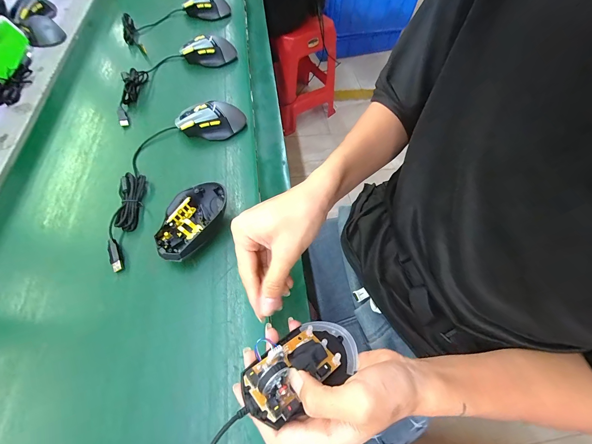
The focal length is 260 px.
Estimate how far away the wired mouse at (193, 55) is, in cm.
55.9
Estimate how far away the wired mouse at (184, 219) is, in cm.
42.6
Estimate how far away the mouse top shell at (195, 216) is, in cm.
36.7
